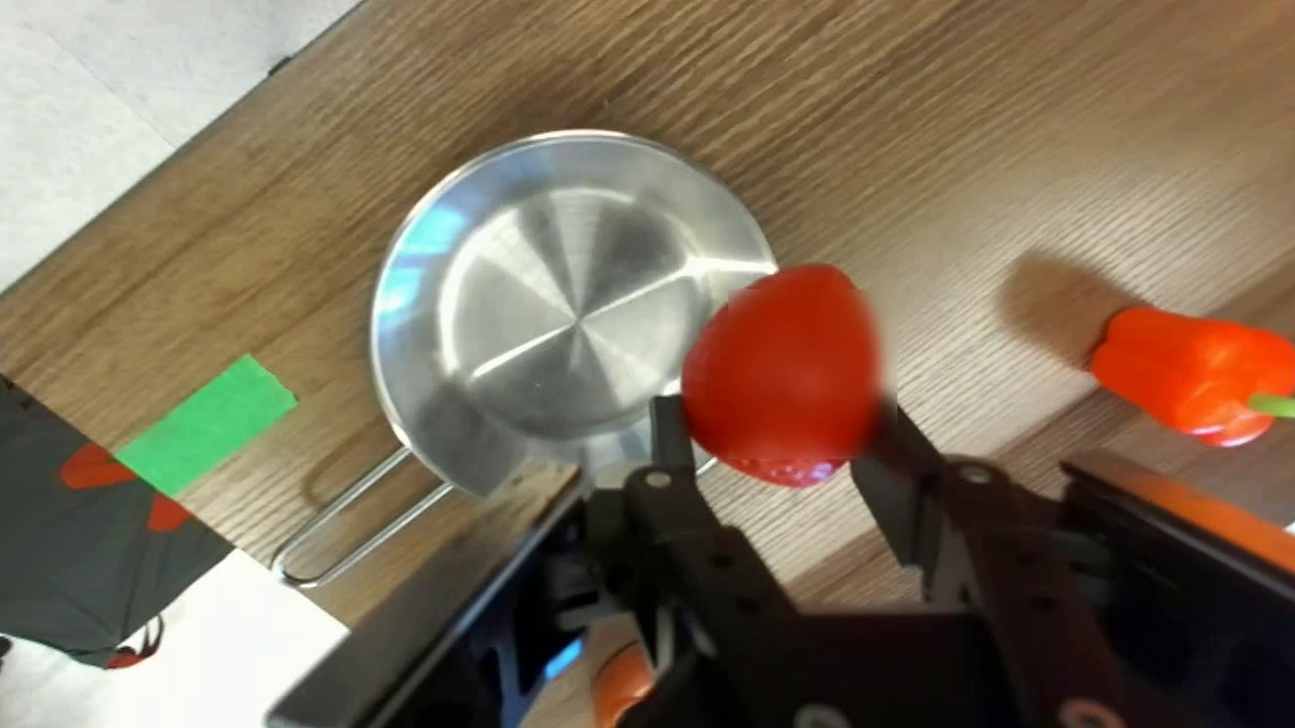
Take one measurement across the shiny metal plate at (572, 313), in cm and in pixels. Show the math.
True size: about 13.3 cm
Edges: (433, 472), (659, 146)
Apparent size = sqrt((659 - 433)^2 + (472 - 146)^2) = 397 px
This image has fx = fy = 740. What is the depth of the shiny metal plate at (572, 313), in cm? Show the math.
Distance from the camera = focal length * true size / apparent size = 740 * 13.3 / 397 = 24.8 cm
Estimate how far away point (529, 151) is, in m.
0.219
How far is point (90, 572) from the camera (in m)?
0.819
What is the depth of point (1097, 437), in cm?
34.2
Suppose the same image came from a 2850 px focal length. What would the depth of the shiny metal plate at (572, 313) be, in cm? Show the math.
Distance from the camera = focal length * true size / apparent size = 2850 * 13.3 / 397 = 95.5 cm
